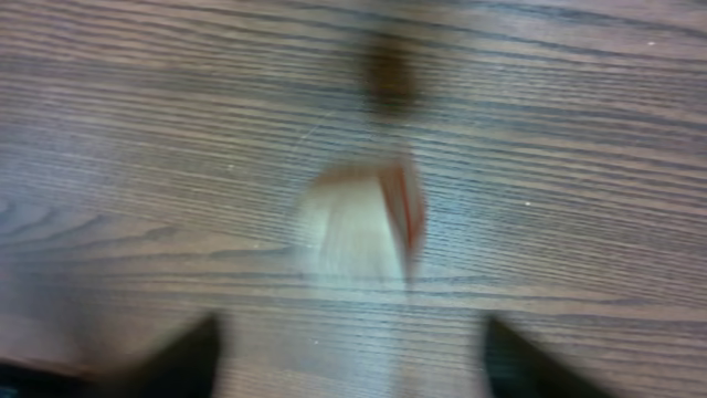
Q1. depth check: the spot at pixel column 506, row 217 beyond the spot at pixel column 458, row 48?
A1. Yes.

Q2. Quick one: depth of the spot at pixel column 509, row 339?
A2. Close to 3.2 in.

Q3. i need the depth for the spot at pixel column 210, row 192
A3. Maybe 7.5 in.

Q4. Could you work out the distance between the spot at pixel column 210, row 192 and the spot at pixel column 458, row 48?
A4. About 5.5 in apart.

Q5. More than 10 in between the camera and the spot at pixel column 375, row 165?
A5. No.

Q6. So how far away from us is the spot at pixel column 546, row 111 in this picture?
A6. 5.5 in.

Q7. Estimate the camera's range to the spot at pixel column 354, row 108.
A7. Roughly 6.1 in.

Q8. How far does the spot at pixel column 546, row 111 sit from the spot at pixel column 375, row 165?
A8. Roughly 2.9 in.

